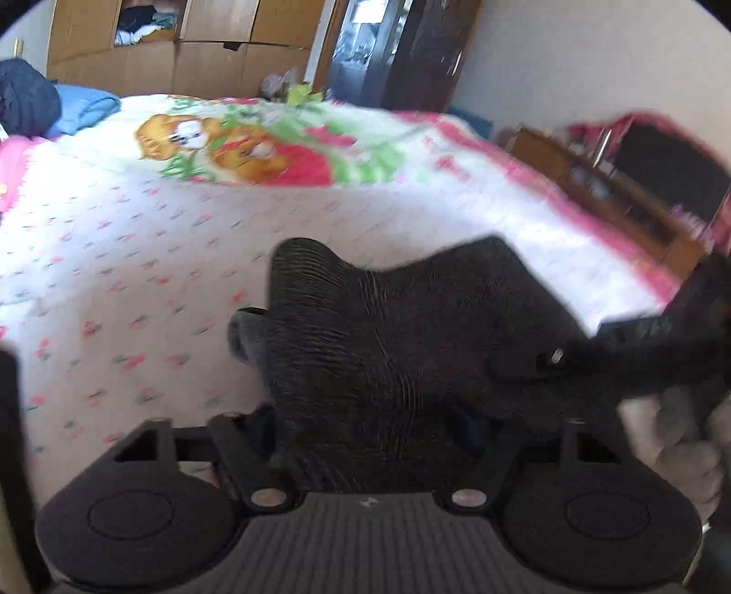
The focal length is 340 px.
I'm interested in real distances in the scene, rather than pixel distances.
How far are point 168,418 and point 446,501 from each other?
15.4cm

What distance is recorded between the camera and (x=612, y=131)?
1.282 metres

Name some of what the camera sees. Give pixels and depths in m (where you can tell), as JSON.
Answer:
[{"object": "wooden wardrobe", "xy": [182, 50]}, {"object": "low wooden cabinet", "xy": [617, 192], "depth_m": 1.151}, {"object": "cherry-print bed sheet", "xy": [137, 283], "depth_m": 0.211}, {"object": "dark grey folded pants", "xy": [411, 329]}]

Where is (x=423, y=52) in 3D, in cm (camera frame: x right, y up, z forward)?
(44.0, 215.1, 213.2)

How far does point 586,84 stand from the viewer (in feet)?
4.378

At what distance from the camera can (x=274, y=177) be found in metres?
0.431

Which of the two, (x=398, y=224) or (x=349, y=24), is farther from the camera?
(x=349, y=24)

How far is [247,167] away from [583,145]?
172.2cm

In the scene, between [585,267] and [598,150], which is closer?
[585,267]

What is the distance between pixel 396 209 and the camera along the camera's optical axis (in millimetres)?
436

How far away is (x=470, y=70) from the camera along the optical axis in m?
2.018

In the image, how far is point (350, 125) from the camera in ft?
2.414

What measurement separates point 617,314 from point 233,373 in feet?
1.700

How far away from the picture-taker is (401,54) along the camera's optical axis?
2378 mm

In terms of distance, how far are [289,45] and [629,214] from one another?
203.2 cm

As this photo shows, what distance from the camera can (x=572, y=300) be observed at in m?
0.408

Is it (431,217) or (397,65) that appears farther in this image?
(397,65)

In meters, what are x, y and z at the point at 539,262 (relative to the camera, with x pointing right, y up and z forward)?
(0.252, 0.081, 0.456)
